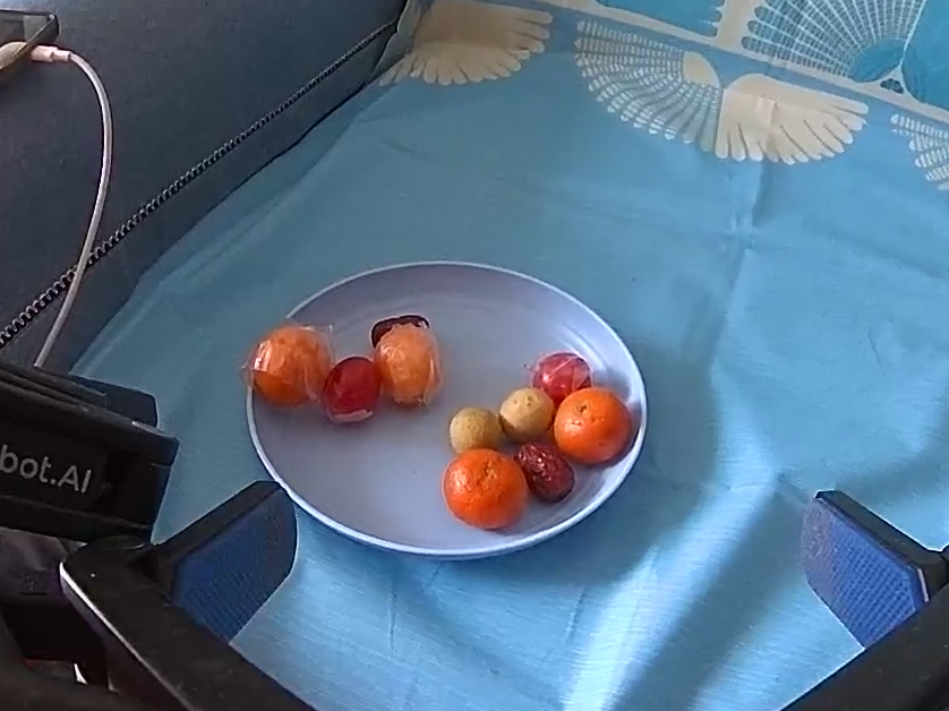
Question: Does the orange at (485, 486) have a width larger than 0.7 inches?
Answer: Yes.

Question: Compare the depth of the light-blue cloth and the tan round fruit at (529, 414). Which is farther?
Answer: I'd go with the light-blue cloth.

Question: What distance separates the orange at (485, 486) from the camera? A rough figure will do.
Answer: The depth is 14 inches.

